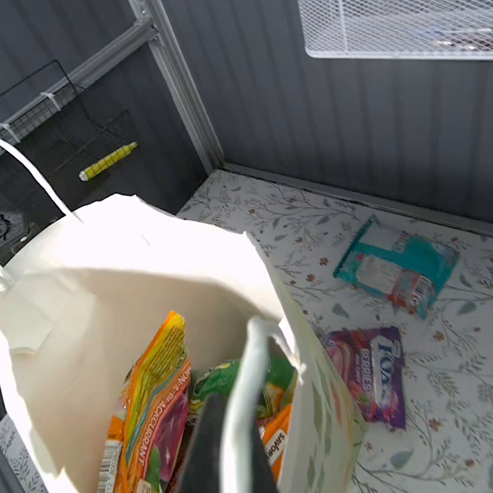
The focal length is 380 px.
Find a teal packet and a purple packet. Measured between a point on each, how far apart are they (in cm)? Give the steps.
Teal packet: pixel (394, 265), depth ≈ 60.8 cm
Purple packet: pixel (365, 351), depth ≈ 53.1 cm
Offset in the image plane ≈ 12.7 cm
Depth offset = 60.8 − 53.1 = 7.7 cm
Straight-line distance = √(offset in the image plane² + depth offset²) = √(12.7² + 7.7²) = 14.9 cm
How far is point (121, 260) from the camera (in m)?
0.30
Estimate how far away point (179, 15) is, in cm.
77.9
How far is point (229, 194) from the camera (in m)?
0.92
